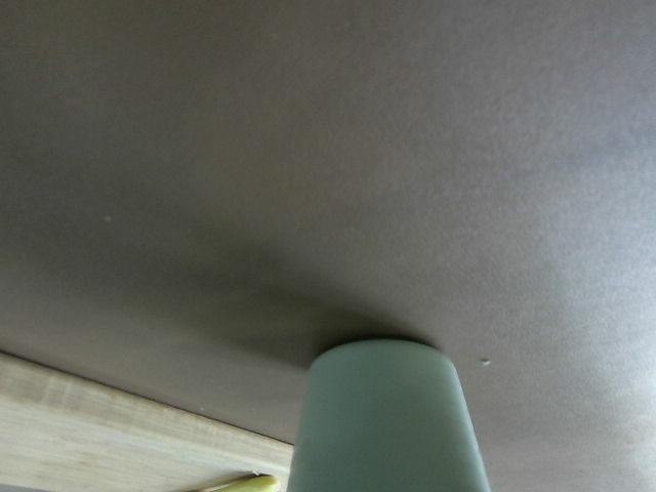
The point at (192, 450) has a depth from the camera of 9.9 in.
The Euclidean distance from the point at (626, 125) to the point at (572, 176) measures 0.6 in.
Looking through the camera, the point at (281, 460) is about 11.5 in away.
